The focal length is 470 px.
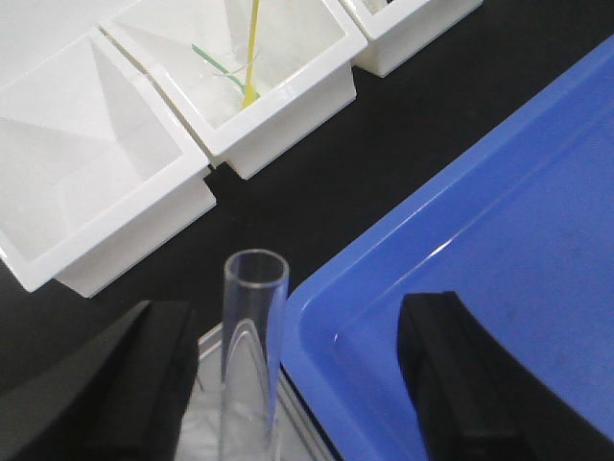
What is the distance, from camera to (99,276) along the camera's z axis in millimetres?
369

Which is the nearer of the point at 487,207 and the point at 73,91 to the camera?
the point at 487,207

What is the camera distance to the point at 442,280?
273 millimetres

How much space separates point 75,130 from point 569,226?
456 millimetres

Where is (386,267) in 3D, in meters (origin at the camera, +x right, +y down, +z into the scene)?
(0.053, 0.033, 0.276)

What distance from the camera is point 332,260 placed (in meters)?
0.273

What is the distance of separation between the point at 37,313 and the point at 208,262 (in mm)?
157

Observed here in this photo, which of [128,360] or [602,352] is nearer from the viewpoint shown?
[128,360]

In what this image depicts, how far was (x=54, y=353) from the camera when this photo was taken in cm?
35.4

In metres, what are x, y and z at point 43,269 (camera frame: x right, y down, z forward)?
(-0.172, 0.039, 0.322)

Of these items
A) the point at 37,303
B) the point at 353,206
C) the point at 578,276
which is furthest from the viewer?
the point at 37,303

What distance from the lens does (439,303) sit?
0.113 metres

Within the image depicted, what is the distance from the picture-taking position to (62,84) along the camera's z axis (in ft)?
1.540

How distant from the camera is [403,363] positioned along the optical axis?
0.368 ft

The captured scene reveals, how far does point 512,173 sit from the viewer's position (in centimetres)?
29.2

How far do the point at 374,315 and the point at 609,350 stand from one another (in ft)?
0.372

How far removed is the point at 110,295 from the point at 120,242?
46mm

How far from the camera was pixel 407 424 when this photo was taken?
0.232 m

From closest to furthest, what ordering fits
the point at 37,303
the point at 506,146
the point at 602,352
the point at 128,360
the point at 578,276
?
the point at 128,360 < the point at 602,352 < the point at 578,276 < the point at 506,146 < the point at 37,303

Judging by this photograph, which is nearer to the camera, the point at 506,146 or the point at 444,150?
the point at 506,146

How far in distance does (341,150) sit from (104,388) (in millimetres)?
323

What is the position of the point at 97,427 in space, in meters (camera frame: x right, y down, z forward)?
(-0.031, 0.033, 0.073)

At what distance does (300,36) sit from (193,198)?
6.83 inches
